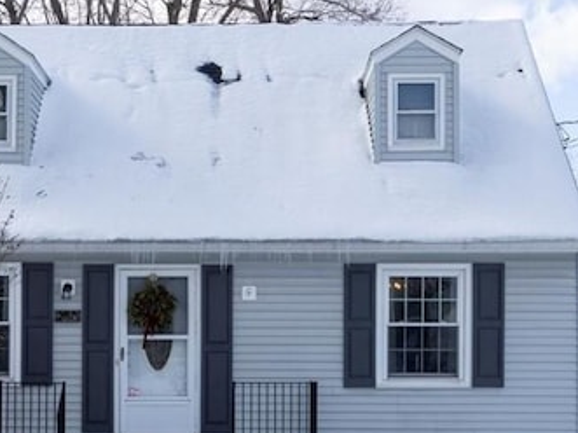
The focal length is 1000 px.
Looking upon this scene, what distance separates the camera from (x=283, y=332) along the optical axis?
11.4 m

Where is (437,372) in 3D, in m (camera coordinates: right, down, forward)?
(1.69, 1.79, 11.49)

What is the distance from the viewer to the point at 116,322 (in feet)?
37.2

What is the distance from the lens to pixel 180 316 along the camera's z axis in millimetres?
11523

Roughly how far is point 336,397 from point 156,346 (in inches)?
84.1

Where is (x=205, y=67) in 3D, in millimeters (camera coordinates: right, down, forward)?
(-1160, -2056, 13922)

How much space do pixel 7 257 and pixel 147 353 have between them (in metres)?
1.92

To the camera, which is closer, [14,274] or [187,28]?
[14,274]

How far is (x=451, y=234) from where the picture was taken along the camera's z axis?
11.1 metres

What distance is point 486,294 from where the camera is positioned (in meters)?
11.4

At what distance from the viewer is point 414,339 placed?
1150 cm

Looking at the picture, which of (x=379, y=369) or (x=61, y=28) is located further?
(x=61, y=28)

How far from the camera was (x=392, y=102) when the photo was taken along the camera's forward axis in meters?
12.4

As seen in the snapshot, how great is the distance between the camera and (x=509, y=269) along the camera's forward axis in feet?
37.7

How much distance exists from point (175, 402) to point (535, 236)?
4.42m

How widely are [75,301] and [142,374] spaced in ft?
3.72

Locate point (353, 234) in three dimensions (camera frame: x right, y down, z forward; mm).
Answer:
(711, 205, 11132)

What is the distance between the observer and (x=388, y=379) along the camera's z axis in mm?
11353

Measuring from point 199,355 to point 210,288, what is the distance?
2.52 ft

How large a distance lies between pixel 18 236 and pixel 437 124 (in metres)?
5.19
